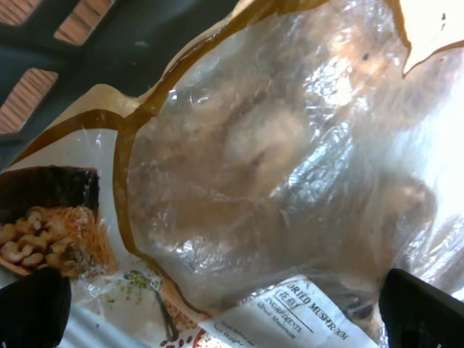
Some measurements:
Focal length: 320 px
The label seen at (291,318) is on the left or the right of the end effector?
Right, no doubt.

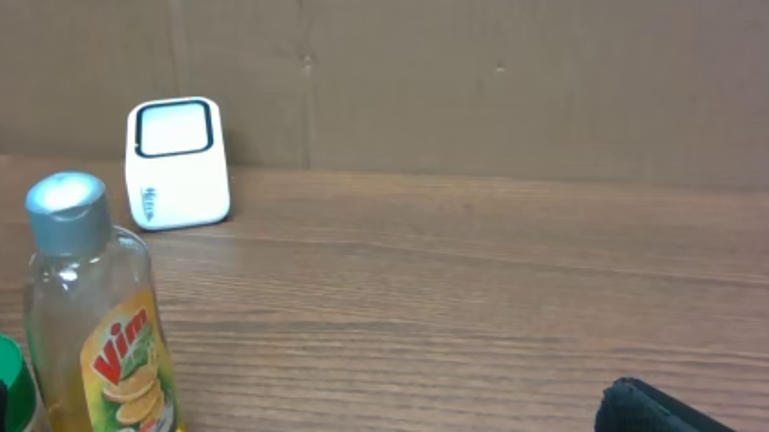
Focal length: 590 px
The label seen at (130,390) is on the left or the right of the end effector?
Left, no doubt.

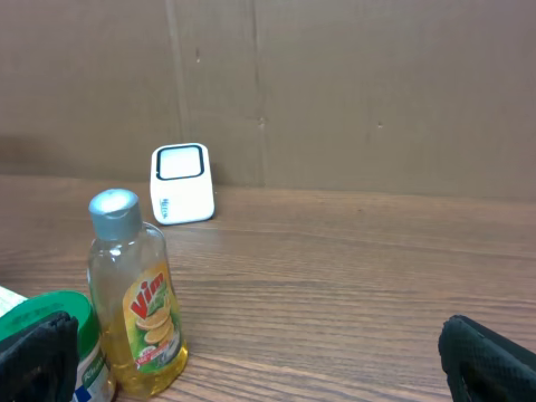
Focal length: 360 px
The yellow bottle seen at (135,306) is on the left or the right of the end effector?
Left, no doubt.

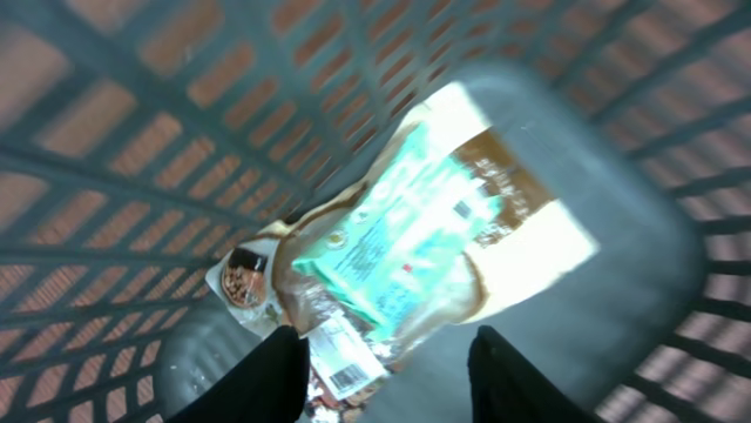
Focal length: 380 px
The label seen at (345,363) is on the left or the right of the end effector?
Left, no doubt.

